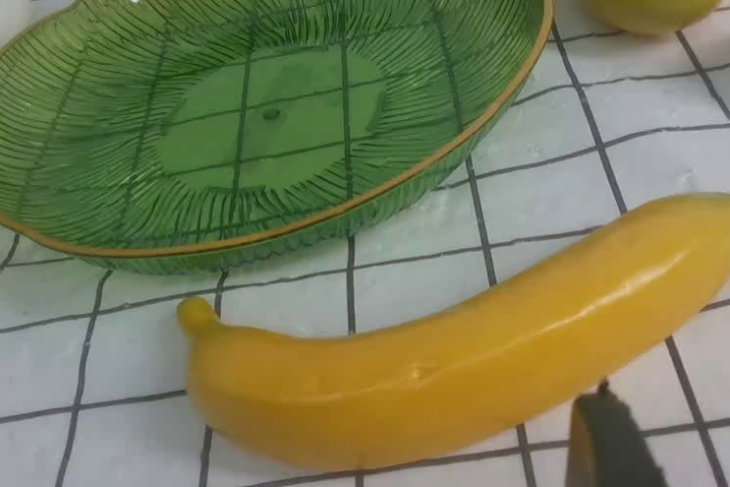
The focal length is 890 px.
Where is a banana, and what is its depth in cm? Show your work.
Position in the image: (383, 397)
Endpoints: (194, 402), (717, 291)
Apparent size = √((717 − 194)² + (402 − 291)²) = 535 px
Actual size ≈ 15.4 cm
Depth = focal length × actual size / apparent size = 890 × 15.4 / 535 = 25.6 cm
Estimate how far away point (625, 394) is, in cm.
25.2
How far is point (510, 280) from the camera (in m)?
0.253
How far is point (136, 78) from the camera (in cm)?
44.3
